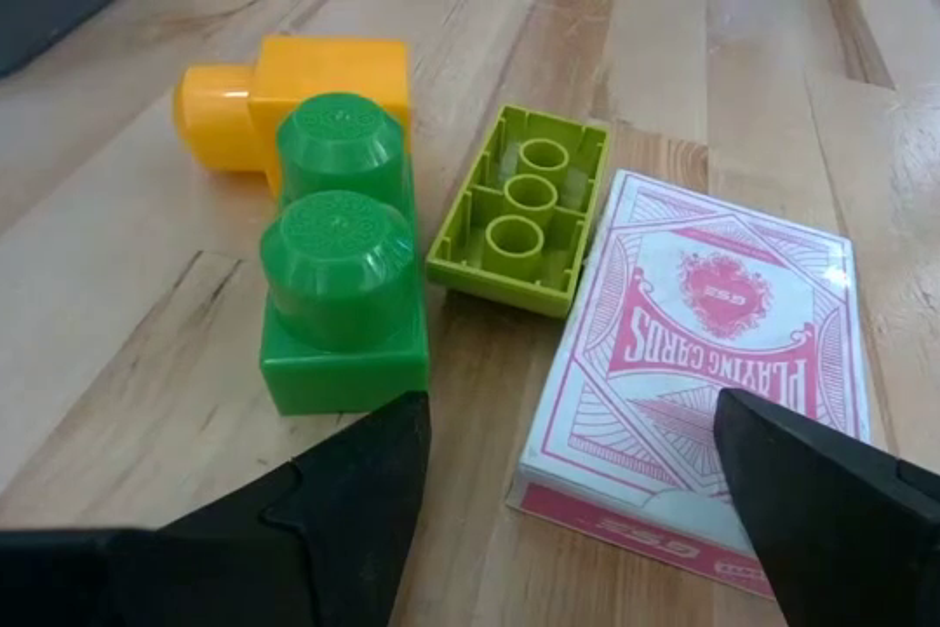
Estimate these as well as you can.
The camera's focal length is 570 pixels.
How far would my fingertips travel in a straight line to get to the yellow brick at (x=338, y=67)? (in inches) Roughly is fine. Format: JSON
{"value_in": 4}
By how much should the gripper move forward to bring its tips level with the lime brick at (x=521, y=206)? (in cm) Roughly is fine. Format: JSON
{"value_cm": 3}
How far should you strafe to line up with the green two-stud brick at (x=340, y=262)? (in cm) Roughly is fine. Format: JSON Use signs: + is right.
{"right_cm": -4}
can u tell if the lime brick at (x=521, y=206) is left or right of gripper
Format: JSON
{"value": "left"}
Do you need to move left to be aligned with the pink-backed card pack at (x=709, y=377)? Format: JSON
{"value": false}
